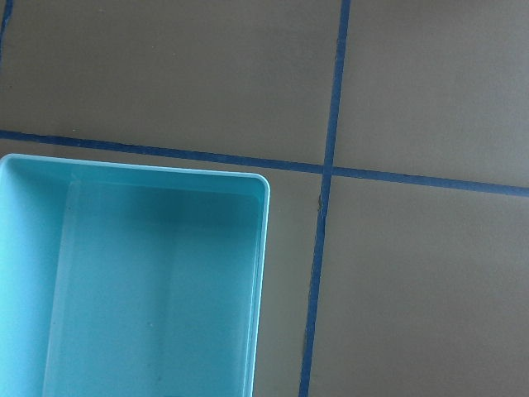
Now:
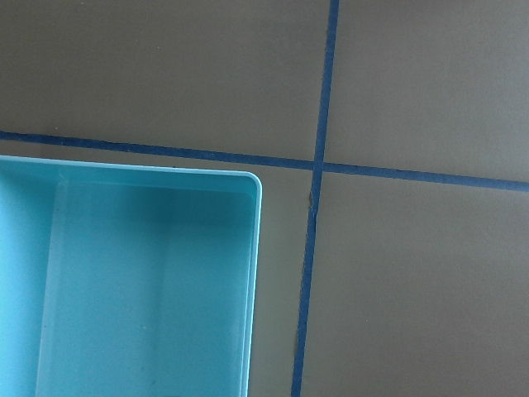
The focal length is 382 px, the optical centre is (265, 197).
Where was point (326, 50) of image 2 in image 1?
[336, 57]
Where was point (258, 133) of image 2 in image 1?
[268, 137]
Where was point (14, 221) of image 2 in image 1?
[28, 217]
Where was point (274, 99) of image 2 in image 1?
[284, 104]
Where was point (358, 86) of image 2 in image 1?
[366, 92]
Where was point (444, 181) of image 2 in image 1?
[450, 186]
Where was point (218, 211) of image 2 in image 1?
[228, 212]
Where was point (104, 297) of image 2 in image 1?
[113, 295]
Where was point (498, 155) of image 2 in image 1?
[503, 161]
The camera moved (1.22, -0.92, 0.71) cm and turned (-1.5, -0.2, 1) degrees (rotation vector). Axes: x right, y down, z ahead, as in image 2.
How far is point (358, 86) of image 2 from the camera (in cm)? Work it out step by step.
In image 1: (366, 92)
Lens distortion: small
With the camera's turn undone = (366, 92) rotated by (1.5, 0.2, -1) degrees = (366, 79)
Disparity in x = 366 - 358 = 8 px, too small to triangulate
Depth by eye ~ 43.9 cm
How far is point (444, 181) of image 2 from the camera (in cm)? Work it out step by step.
In image 1: (450, 186)
Lens distortion: small
With the camera's turn undone = (450, 186) rotated by (1.5, 0.2, -1) degrees = (452, 173)
Disparity in x = 452 - 444 = 8 px, too small to triangulate
Depth by eye ~ 42.9 cm
